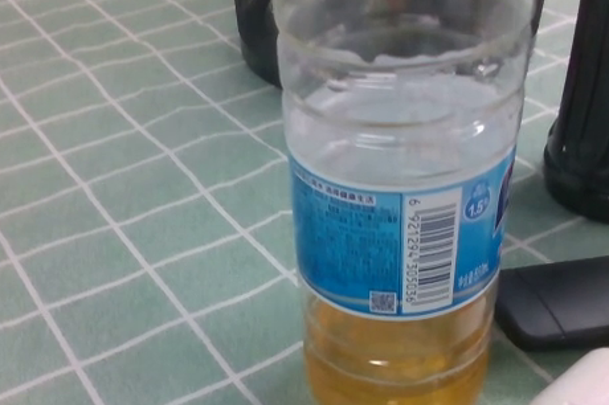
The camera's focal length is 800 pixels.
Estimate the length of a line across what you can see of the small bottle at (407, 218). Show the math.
Real span ≈ 5.8 cm
Endpoints: (294, 218), (503, 218)
Span in pixels = 503 − 294 = 209 px
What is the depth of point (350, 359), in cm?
24.7
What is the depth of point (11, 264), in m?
0.36
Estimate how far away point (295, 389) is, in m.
0.29
